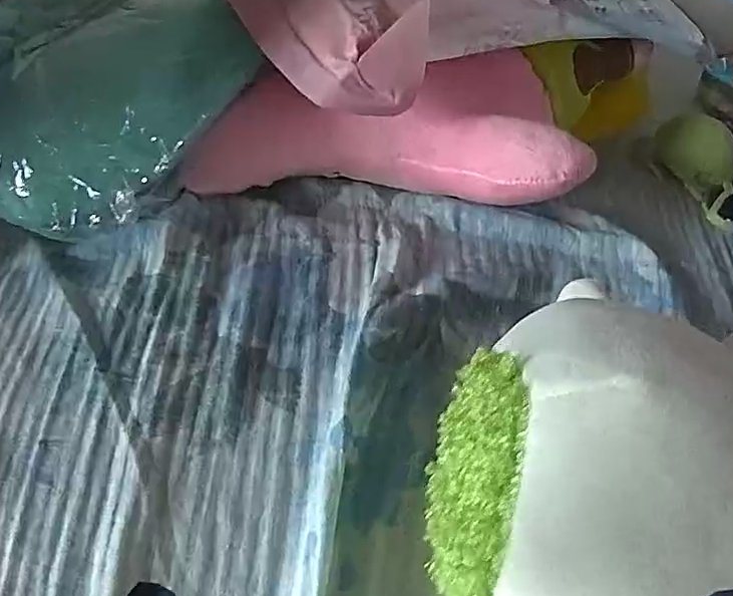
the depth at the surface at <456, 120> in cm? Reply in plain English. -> The depth is 30.1 cm.
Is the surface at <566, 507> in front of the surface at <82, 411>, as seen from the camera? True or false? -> True
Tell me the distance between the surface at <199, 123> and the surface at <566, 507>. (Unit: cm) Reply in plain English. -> It's about 24.6 cm.
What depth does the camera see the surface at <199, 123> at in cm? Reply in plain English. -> Approximately 29.3 cm.
